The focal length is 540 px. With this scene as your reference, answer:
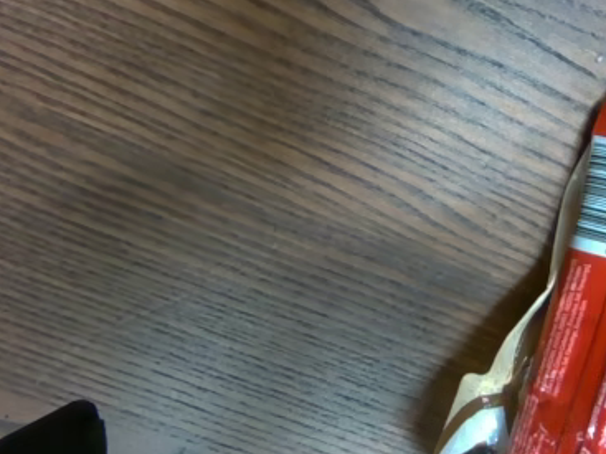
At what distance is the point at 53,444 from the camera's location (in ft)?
0.267

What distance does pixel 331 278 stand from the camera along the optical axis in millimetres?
166

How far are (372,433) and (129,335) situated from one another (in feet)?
0.277

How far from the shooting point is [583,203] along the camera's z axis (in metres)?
0.143

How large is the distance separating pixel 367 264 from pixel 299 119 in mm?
48

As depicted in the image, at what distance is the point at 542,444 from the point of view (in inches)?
5.75

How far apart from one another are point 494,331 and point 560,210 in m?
0.044

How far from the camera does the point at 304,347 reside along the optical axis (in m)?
0.172

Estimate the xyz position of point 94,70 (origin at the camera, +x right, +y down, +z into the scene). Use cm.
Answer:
(-5.6, -4.3, 15.8)

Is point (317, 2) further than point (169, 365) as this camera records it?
No

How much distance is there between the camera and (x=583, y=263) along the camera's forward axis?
142 millimetres

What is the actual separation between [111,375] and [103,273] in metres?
0.034

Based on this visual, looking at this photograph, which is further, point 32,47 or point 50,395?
point 50,395

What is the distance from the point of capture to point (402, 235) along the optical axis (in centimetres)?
16.1

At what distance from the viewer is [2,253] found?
17.3 cm

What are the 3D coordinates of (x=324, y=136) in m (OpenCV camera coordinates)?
(0.007, -0.026, 0.156)

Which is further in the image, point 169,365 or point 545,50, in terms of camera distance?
point 169,365

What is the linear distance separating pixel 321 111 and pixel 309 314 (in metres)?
0.062

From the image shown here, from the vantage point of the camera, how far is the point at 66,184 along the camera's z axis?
16.6cm

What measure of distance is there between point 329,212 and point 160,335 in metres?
0.066

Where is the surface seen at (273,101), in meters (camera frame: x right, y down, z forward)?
(-0.008, -0.035, 0.155)
